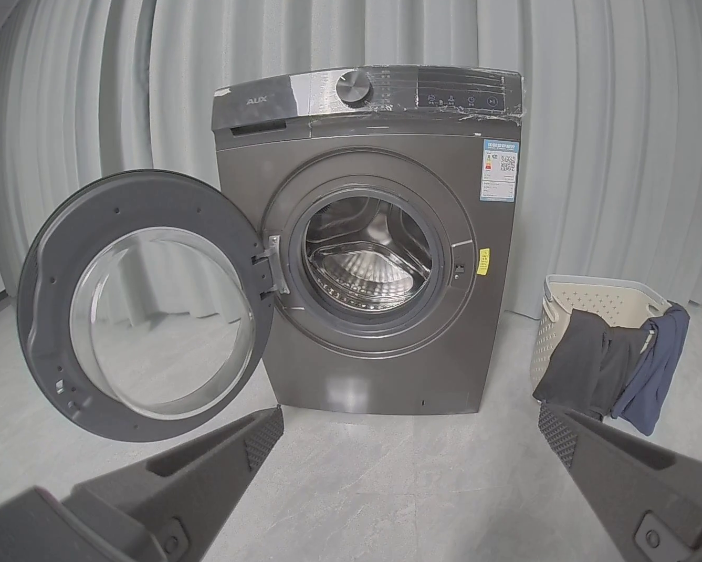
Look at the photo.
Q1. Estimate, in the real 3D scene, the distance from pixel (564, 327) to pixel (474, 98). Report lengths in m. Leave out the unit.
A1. 0.549

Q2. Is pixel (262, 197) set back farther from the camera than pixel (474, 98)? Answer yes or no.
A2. Yes

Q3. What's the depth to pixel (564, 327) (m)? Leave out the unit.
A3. 0.524

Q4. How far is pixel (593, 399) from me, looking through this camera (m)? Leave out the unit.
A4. 0.484

